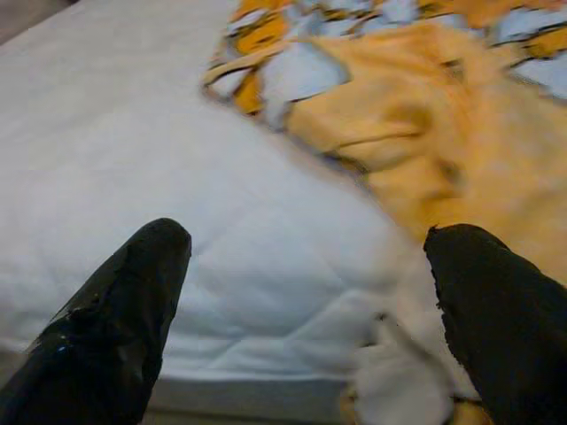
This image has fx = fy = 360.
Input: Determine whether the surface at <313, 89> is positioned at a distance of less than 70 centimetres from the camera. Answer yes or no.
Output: Yes.
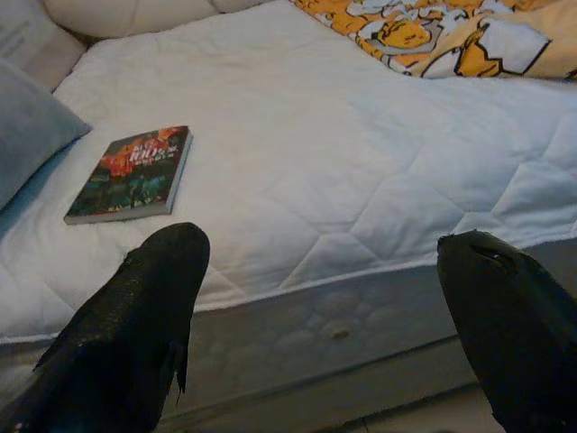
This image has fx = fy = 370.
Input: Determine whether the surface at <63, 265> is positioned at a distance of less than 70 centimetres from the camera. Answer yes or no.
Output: Yes.
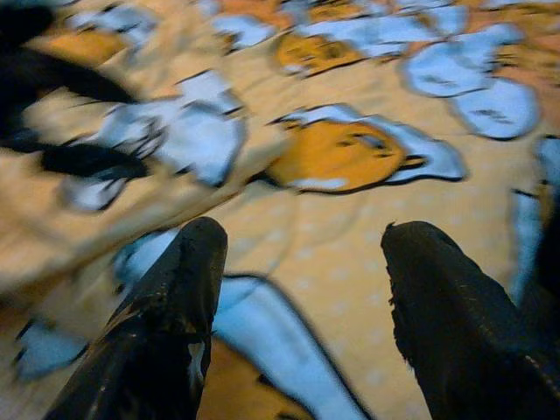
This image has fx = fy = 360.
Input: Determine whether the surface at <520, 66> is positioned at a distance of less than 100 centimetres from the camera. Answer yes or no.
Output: Yes.
